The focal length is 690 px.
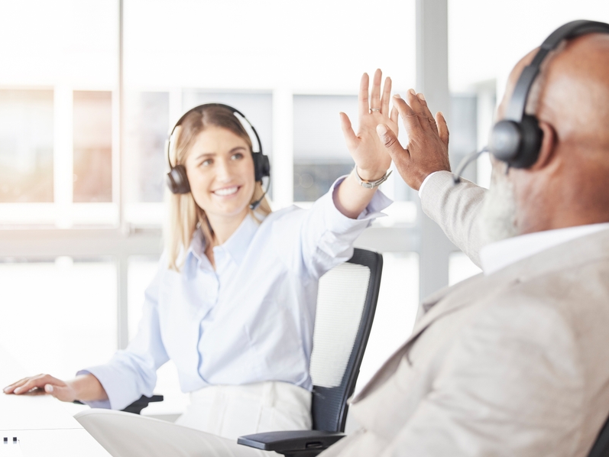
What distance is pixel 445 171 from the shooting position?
1.56m

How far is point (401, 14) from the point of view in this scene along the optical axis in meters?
3.55

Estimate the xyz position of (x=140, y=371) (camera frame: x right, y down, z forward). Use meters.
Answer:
(-0.46, 0.40, 1.97)

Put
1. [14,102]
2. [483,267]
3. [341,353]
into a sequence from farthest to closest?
1. [14,102]
2. [341,353]
3. [483,267]

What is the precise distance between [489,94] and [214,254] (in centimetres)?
220

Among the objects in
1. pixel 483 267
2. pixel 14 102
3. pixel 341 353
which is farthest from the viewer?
pixel 14 102

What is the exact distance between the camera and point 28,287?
3307 mm

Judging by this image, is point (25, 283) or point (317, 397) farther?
point (25, 283)

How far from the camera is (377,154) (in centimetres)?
167

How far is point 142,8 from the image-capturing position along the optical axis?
3308 millimetres

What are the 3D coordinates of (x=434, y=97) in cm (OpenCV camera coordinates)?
(66, -67, 351)

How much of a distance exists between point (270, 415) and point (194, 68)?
2106 mm

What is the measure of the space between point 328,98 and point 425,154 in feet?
6.65

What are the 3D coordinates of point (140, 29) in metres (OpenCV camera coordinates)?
(-0.77, -0.94, 3.31)

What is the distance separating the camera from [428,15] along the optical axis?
3.48m

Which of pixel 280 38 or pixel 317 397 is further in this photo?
pixel 280 38

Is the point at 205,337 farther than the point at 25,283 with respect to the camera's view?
No

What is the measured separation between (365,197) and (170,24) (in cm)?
203

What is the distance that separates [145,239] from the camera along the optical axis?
331 cm

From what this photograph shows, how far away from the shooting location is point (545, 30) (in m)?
3.64

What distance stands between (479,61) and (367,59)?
0.60 meters

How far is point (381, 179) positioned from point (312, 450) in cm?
66

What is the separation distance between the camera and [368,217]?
171 centimetres
